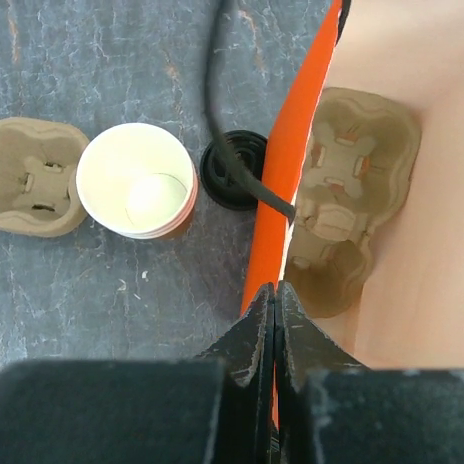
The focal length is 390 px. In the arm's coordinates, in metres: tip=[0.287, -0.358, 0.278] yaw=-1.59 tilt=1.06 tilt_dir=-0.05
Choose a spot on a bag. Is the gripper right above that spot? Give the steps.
Bag: pixel (450, 89)
Where the gripper would land: (263, 306)
Error right in the image ≈ 0.121 m
Error up in the image ≈ 0.138 m
Image right, in the arm's axes = (cos(yaw), sin(yaw)) = (cos(-1.59), sin(-1.59)) = (-0.019, -1.000)
Image up, in the arm's axes = (-sin(yaw), cos(yaw)) = (1.000, -0.019)
Move = error right · image right + error up · image up = 0.121 · (-0.019, -1.000) + 0.138 · (1.000, -0.019) = (0.136, -0.124) m
Goal = tip + move = (0.287, -0.358) + (0.136, -0.124) = (0.423, -0.482) m
Length of the move = √(0.136² + (-0.124)²) = 0.184 m
Lined up (within 0.02 m)? 0.184 ≥ 0.02, so no
